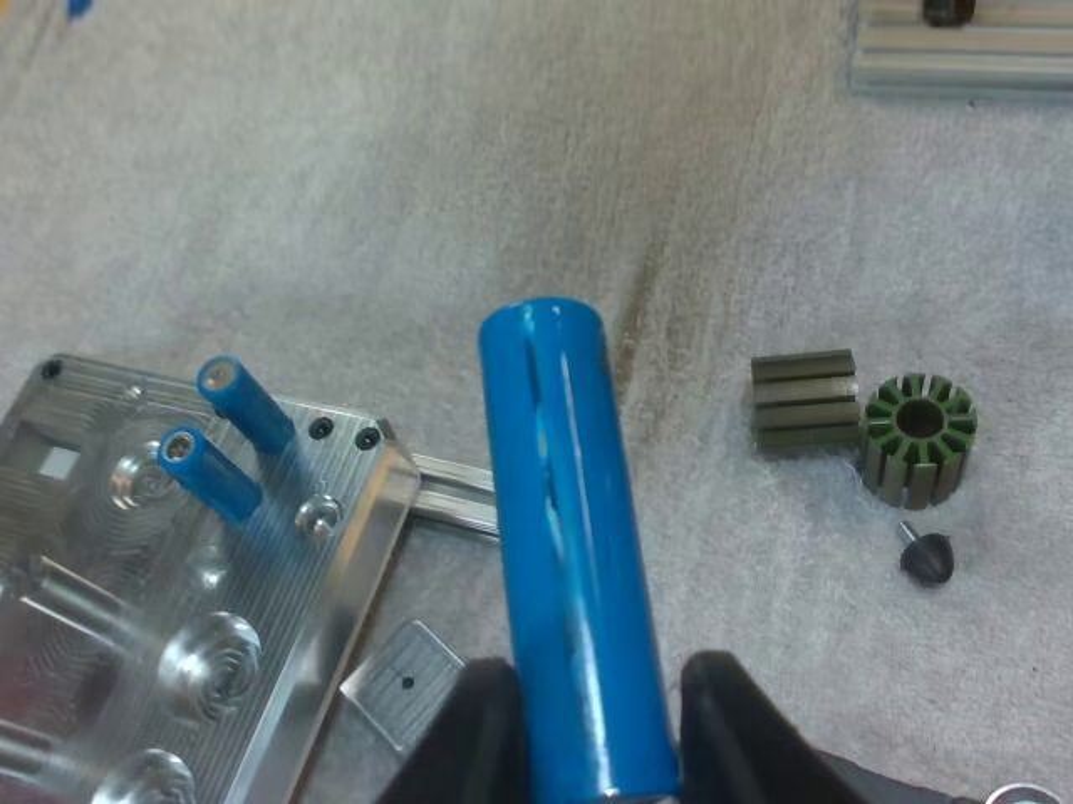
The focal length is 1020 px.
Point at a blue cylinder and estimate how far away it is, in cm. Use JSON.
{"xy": [582, 637], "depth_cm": 10.2}
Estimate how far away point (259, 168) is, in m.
0.582
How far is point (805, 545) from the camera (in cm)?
41.1
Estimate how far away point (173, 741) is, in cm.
36.6
